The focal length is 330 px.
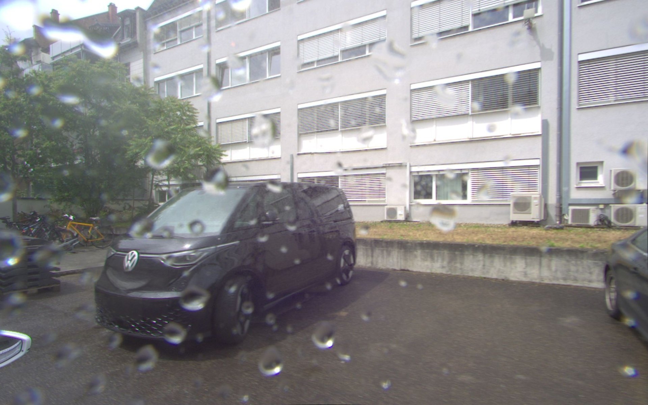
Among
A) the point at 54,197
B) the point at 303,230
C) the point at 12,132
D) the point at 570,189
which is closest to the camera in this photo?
the point at 303,230

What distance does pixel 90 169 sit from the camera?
15.1 metres

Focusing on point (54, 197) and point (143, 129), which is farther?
point (54, 197)

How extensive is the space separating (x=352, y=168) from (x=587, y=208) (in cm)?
799

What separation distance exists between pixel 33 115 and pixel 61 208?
245 inches

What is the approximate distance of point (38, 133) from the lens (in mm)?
13539

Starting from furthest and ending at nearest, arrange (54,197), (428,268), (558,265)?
(54,197) → (428,268) → (558,265)

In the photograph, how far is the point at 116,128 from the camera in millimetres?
13696

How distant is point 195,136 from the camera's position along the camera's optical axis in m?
15.7

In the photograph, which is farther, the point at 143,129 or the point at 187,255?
the point at 143,129

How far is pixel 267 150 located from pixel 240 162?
1.75 meters

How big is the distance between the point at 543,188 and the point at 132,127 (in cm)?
1570

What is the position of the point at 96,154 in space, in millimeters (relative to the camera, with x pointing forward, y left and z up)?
(14119, 9724, 2241)

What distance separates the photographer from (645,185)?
9301 mm

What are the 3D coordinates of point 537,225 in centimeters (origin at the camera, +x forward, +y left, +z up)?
(1038, -666, -50)

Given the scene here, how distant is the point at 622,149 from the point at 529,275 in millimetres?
6714

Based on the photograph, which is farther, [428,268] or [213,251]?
[428,268]

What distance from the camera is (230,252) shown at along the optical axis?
361 centimetres

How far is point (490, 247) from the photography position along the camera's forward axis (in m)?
6.72

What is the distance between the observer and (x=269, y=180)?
16383 millimetres

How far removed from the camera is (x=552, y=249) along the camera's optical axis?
622 cm

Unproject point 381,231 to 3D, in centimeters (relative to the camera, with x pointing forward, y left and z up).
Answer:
(1001, -173, -65)

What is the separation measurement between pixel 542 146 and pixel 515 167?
100 centimetres
